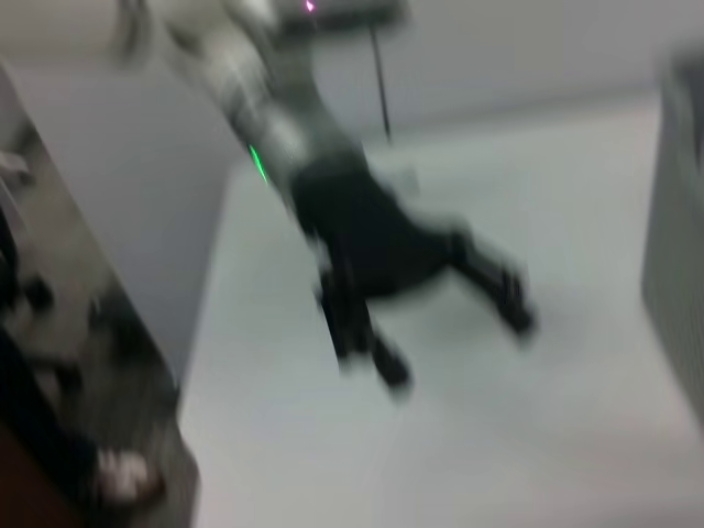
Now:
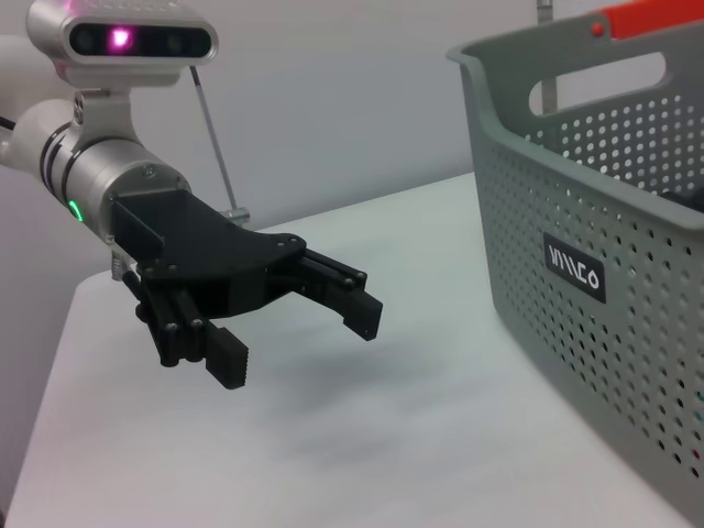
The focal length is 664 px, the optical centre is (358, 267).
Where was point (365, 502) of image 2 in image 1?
[486, 469]
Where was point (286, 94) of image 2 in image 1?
out of view
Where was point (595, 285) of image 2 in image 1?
out of view
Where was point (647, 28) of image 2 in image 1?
out of view
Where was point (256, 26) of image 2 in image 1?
out of view
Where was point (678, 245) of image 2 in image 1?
out of view
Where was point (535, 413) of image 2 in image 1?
[659, 412]
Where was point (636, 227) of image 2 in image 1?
out of view
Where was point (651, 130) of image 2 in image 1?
out of view
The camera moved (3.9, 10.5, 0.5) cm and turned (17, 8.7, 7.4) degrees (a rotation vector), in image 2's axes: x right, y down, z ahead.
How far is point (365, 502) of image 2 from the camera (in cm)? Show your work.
Same point in image 1: (486, 469)
Lens distortion: small
Without the rotation = (486, 469) rotated by (-17, -8.7, -7.4) degrees = (436, 690)
Disparity in y = 690 - 502 = 188 px
Pixels from centre = 690 - 267 = 423 px
Depth = (focal length · move down - pixels from centre · move ahead) / disparity = (664 · 10.5 - 423 · 0.5) / 188 = (6972 - 211.5) / 188 = 6760.5 / 188 = 36.0 cm
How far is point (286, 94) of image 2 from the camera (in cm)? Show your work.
Same point in image 1: out of view, so can't triangulate
Estimated depth ≈ 72.9 cm
